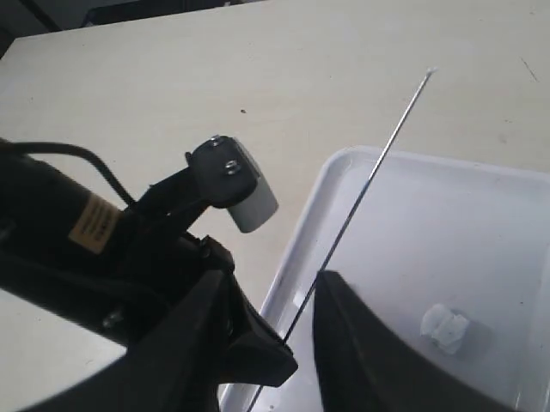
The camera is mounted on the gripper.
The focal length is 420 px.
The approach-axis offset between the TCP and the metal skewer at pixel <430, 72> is 30.3 centimetres.
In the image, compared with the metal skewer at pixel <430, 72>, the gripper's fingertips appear lower.
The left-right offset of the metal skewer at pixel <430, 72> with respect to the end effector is 14.9 centimetres right.
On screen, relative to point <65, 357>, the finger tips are higher.
